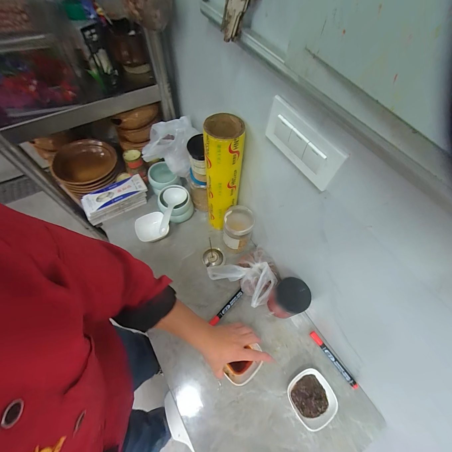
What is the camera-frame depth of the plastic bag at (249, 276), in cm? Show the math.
Opposite edges: (212, 280), (269, 257)
Real size across the view ≈ 17.8 cm
Apparent size = √((269 − 212)² + (280 − 257)²) = 61 px
Focal length ≈ 220 px
Distance = focal length × real size ÷ apparent size = 220 × 17.8 ÷ 61 = 64.2 cm
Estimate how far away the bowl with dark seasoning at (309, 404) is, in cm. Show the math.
Opposite edges: (296, 375), (328, 424)
Real size across the view ≈ 13.6 cm
Apparent size = √((328 − 296)² + (424 − 375)²) = 59 px
Distance = focal length × real size ÷ apparent size = 220 × 13.6 ÷ 59 = 50.7 cm
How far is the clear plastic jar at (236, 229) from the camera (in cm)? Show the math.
Opposite edges: (243, 205), (231, 252)
Real size across the view ≈ 14.3 cm
Apparent size = √((243 − 231)² + (252 − 205)²) = 49 px
Distance = focal length × real size ÷ apparent size = 220 × 14.3 ÷ 49 = 64.2 cm
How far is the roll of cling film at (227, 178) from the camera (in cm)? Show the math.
Opposite edges: (221, 112), (221, 229)
Real size across the view ≈ 31.3 cm
Apparent size = 229 − 112 = 117 px
Distance = focal length × real size ÷ apparent size = 220 × 31.3 ÷ 117 = 58.9 cm
